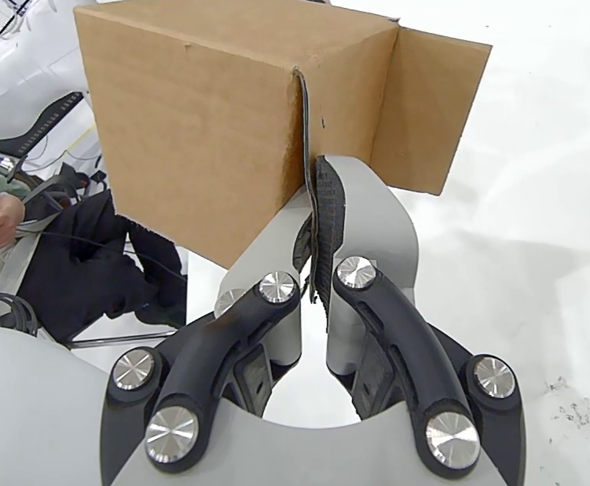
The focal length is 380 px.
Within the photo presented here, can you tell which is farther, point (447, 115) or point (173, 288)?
point (173, 288)

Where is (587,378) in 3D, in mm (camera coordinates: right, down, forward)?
(149, 72, 188)

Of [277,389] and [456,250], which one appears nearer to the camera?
[456,250]

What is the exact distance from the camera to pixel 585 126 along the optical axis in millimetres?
228

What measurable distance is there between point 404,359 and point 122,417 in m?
0.05

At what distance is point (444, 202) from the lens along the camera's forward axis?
0.917 ft

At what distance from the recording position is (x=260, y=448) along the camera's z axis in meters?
0.06

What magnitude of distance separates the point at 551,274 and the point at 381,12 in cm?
38.9

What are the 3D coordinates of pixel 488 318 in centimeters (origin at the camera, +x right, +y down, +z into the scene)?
(11.7, 4.7, 23.2)

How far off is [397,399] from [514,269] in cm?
19.7

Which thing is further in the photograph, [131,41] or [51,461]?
[51,461]

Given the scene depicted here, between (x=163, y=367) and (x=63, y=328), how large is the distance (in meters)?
1.06

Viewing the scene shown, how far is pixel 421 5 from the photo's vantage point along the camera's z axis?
0.39 metres

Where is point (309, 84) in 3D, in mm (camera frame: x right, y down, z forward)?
(3, -42, 94)

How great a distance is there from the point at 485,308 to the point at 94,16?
24.5 cm

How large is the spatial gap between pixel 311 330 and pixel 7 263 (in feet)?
3.45

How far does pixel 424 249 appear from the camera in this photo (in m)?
0.28

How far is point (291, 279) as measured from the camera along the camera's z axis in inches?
3.49

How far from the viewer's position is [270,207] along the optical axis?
0.12 metres

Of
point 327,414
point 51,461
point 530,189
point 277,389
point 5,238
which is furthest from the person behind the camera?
point 5,238

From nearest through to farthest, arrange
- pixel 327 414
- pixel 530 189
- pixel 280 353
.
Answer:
pixel 280 353
pixel 530 189
pixel 327 414

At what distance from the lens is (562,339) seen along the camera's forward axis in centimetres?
20.1

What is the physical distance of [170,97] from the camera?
10.9 centimetres
